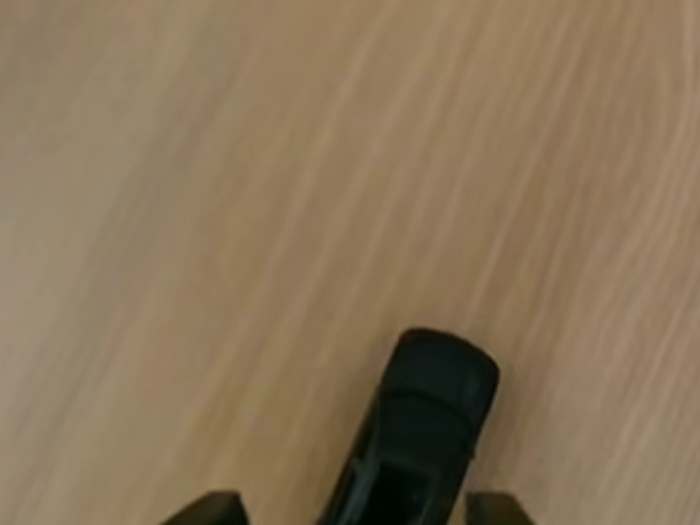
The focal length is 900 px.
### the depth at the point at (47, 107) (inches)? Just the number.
9.5

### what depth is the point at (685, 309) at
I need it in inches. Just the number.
9.1

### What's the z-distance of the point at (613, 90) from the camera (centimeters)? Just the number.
24.4

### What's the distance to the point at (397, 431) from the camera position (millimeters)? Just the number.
208

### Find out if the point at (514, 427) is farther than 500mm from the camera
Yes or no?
no

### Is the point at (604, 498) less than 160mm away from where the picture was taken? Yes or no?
no

